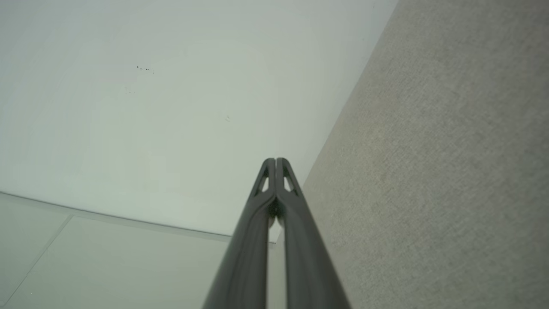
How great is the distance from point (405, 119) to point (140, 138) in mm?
760

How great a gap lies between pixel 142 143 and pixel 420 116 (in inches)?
30.69

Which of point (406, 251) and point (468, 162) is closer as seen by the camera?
point (468, 162)

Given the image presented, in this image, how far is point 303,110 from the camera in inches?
24.35

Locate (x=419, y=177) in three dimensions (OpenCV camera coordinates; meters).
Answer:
(0.130, 0.023, 0.185)

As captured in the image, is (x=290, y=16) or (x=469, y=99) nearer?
(x=469, y=99)

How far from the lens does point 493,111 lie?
0.138 metres

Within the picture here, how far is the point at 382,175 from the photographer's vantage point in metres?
0.232

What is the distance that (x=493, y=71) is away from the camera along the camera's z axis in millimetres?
142

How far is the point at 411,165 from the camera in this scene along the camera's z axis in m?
0.196

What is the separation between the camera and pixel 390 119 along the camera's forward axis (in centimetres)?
24.1

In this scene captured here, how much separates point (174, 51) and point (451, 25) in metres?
0.575

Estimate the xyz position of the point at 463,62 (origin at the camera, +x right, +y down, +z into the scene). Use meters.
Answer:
(0.156, -0.074, 0.167)

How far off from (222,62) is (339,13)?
306mm

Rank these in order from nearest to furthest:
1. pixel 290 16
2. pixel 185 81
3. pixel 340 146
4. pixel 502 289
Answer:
pixel 502 289, pixel 340 146, pixel 290 16, pixel 185 81

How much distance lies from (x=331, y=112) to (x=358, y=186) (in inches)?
15.00

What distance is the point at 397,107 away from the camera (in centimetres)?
23.4

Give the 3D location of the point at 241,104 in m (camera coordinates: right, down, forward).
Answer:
(-0.094, -0.140, 0.619)

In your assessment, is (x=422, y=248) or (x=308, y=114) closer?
(x=422, y=248)

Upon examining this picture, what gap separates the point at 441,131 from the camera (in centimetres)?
17.4

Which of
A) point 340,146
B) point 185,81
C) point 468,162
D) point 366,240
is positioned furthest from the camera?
point 185,81

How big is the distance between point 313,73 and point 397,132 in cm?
38.1

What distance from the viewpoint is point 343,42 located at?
0.509 m
